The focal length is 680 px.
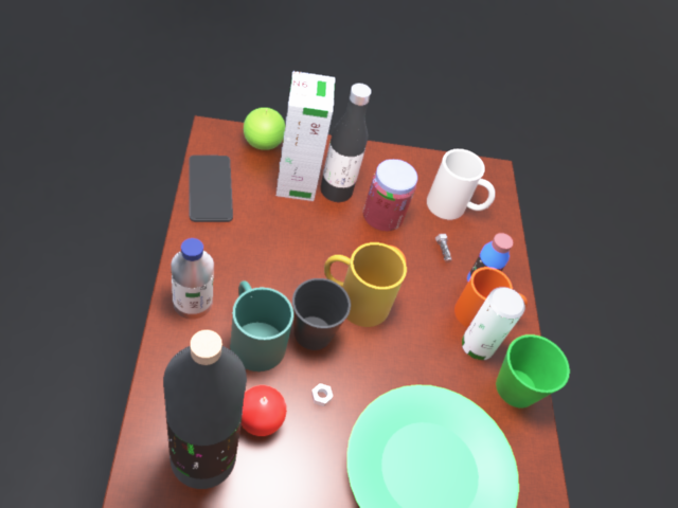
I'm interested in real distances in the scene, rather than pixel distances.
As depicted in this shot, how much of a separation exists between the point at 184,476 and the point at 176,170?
1379 millimetres

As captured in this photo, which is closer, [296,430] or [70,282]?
[296,430]

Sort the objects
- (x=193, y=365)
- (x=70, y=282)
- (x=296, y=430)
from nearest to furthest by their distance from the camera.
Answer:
(x=193, y=365) → (x=296, y=430) → (x=70, y=282)

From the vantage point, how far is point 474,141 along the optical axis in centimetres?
239.5

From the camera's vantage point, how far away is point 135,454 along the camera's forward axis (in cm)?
89.2

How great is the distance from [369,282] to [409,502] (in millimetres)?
351

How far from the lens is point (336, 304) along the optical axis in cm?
101.9

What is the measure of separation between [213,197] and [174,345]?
28.7 centimetres

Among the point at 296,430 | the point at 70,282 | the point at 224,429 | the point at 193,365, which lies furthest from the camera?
the point at 70,282

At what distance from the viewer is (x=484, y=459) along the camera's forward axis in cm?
96.4

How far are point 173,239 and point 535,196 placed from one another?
1.50 meters

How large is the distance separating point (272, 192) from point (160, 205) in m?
0.90

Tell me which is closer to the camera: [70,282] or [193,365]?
[193,365]

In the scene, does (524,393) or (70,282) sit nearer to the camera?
(524,393)

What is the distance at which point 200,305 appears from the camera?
39.44 inches

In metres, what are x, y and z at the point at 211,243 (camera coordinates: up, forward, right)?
(0.017, 1.114, -0.210)

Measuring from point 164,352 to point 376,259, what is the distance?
34.9 centimetres

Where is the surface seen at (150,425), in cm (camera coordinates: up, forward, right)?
(-23.4, 91.9, -25.5)

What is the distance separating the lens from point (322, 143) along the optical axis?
43.03 inches

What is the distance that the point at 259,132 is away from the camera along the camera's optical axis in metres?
1.21

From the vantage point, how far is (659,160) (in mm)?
2499

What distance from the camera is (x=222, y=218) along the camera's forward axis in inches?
44.85

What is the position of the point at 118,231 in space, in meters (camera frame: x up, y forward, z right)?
(0.065, 1.919, -0.628)
